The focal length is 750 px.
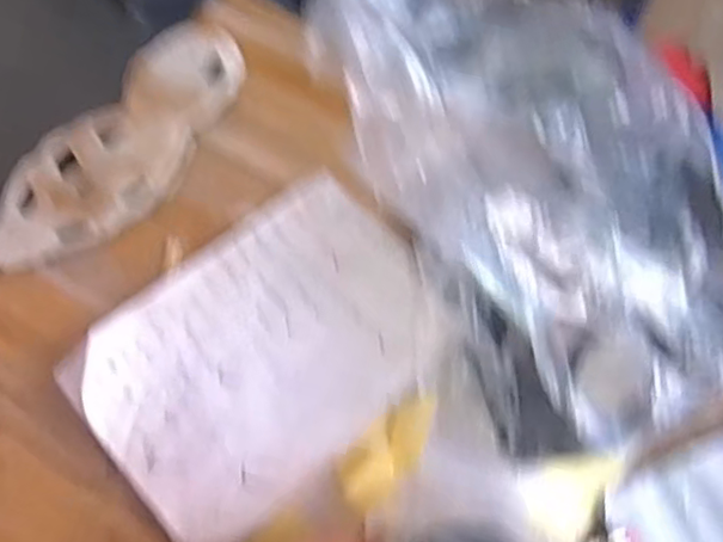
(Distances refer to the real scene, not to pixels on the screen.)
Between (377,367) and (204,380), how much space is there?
14.6 cm

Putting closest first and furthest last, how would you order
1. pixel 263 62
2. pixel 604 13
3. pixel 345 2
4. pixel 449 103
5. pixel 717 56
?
pixel 345 2 → pixel 604 13 → pixel 449 103 → pixel 263 62 → pixel 717 56

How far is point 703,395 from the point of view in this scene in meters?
0.54

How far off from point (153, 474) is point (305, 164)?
328mm

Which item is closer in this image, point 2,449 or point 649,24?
point 2,449

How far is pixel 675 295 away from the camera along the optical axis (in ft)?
1.77

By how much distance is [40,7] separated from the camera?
1.74 metres

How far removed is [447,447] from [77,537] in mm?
302

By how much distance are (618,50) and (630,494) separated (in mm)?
353

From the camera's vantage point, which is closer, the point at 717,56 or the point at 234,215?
the point at 234,215

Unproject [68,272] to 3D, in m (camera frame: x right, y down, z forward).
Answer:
(-0.254, 0.002, 0.643)

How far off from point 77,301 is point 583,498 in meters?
0.46

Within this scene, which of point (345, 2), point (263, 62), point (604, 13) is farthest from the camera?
point (263, 62)

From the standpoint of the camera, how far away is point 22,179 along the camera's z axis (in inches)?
25.26

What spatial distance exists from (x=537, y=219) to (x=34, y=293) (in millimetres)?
427

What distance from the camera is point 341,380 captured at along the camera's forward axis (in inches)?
24.79

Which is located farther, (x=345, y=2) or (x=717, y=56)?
(x=717, y=56)

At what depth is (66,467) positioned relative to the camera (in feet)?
1.99

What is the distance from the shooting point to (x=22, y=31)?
1836 millimetres

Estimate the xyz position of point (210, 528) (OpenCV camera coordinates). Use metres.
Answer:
(-0.117, 0.199, 0.575)

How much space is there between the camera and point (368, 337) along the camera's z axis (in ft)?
2.09

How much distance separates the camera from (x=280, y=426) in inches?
24.32

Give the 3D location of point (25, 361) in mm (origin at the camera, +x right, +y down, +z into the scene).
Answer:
(-288, 77, 634)
